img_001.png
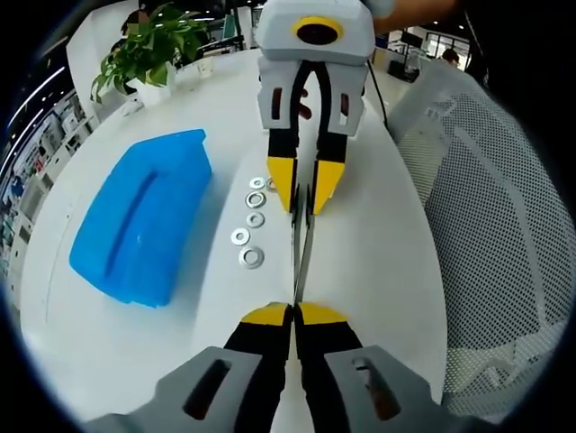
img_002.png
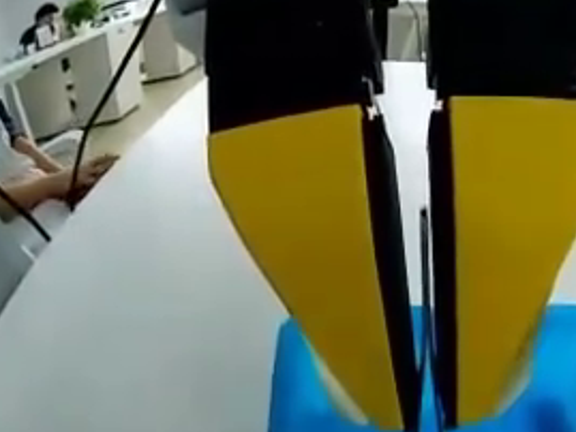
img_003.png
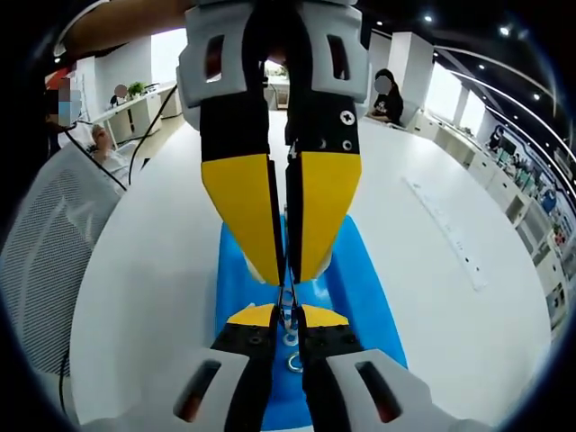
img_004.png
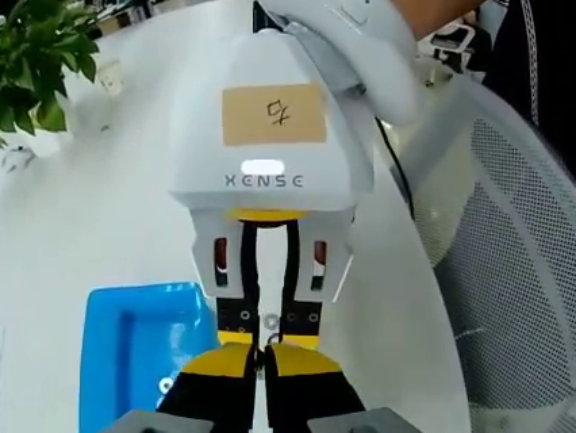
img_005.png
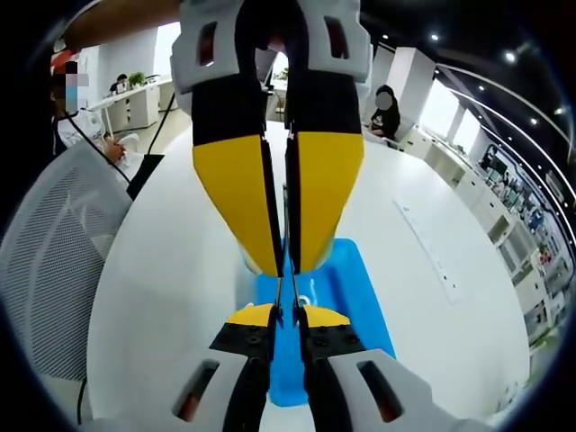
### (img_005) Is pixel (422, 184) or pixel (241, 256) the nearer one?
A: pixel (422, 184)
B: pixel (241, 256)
B

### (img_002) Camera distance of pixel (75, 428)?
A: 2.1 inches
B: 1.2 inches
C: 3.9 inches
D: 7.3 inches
D

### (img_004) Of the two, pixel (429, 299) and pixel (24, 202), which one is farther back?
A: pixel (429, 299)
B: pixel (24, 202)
B

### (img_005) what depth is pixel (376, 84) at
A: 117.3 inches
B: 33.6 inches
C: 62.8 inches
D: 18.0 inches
A

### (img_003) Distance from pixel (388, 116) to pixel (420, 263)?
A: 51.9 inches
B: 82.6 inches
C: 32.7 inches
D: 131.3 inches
B

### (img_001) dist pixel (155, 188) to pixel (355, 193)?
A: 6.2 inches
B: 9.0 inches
B

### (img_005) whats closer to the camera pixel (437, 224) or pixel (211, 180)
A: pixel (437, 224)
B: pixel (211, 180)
B

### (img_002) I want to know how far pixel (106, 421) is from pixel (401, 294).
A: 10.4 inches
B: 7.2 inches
B

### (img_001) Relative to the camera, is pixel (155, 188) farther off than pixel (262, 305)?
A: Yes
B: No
A

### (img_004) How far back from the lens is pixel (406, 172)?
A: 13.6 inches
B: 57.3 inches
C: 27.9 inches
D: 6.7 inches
A

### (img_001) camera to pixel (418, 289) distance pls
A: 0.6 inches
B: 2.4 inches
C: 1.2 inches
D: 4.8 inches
D

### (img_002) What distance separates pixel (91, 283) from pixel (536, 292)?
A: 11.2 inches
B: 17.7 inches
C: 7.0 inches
A

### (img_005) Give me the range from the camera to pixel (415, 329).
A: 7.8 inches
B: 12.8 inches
A

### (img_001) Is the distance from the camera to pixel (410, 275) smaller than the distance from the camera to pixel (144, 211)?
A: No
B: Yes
B

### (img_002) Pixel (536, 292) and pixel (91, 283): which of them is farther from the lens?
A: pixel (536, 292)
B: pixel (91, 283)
B

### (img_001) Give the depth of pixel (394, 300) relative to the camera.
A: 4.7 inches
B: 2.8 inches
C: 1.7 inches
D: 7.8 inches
A

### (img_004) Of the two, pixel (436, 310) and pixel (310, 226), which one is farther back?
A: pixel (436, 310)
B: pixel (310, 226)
A

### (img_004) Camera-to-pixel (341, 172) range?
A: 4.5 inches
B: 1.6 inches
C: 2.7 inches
C

